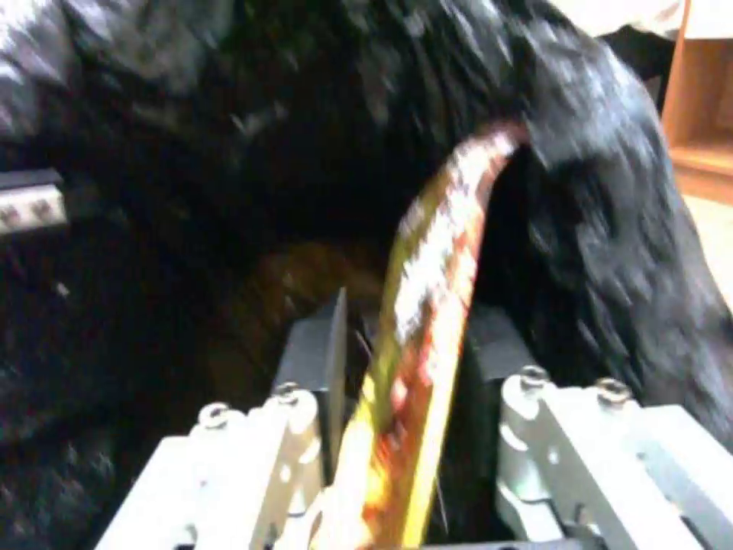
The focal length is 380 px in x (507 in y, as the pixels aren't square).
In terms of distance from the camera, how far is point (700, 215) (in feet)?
2.811

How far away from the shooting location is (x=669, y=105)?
93.1 cm

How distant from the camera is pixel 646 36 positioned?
0.890 metres

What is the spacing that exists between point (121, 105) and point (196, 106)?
32 mm

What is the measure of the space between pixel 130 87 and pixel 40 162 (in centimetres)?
4.3

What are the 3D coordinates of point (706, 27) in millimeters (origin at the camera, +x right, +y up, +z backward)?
(757, 406, -831)

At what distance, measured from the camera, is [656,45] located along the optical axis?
0.940m

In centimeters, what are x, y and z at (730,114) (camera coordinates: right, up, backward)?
(100.6, 32.4, -103.2)

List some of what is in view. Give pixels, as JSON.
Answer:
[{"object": "bin", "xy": [611, 230]}]

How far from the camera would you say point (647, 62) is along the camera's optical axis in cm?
95.9

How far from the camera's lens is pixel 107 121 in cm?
16.9

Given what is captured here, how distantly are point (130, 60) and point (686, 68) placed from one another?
118.4 centimetres

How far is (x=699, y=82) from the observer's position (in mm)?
945

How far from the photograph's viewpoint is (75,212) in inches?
6.69
